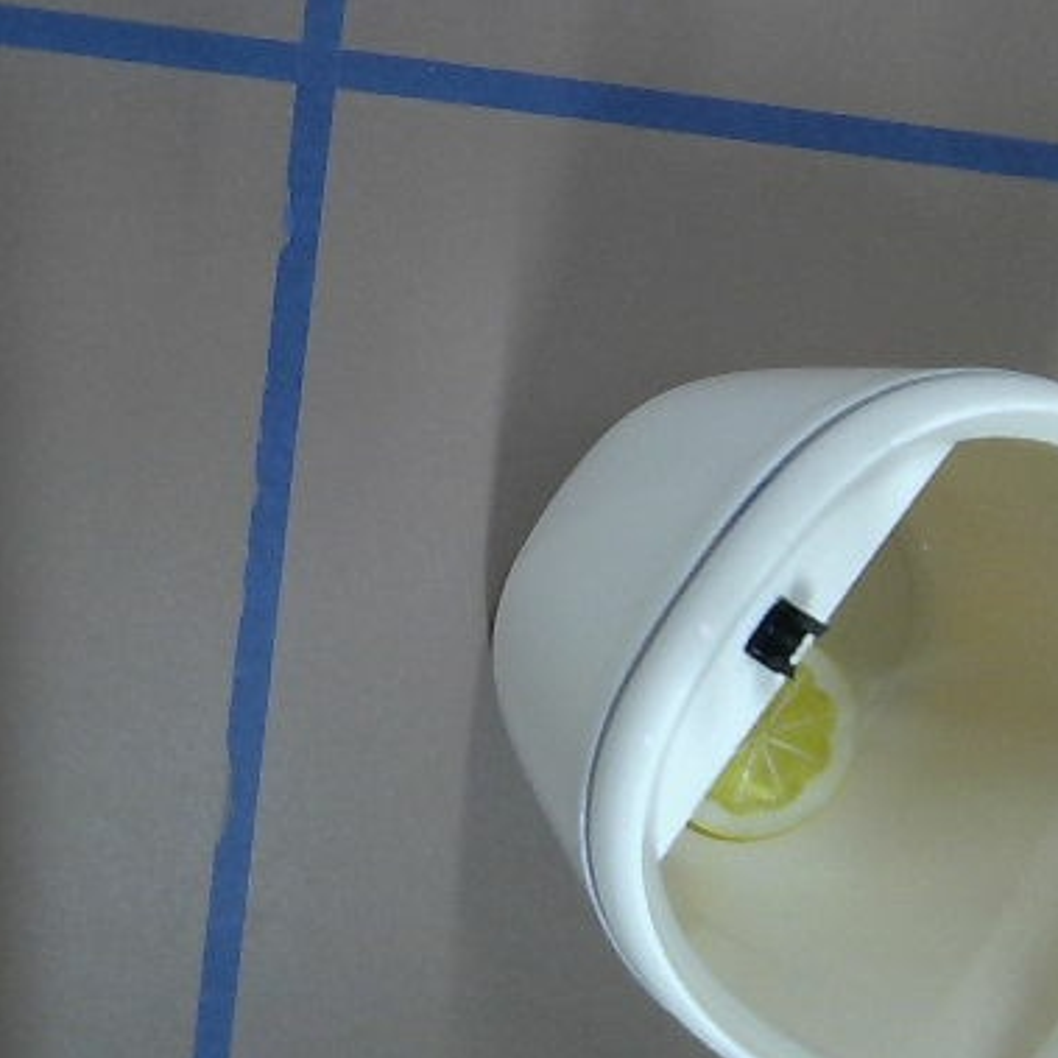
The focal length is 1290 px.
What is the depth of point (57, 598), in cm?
33.7
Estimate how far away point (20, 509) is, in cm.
33.3
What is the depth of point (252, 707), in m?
0.345
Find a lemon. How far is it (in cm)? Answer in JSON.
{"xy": [791, 760], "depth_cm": 34.5}
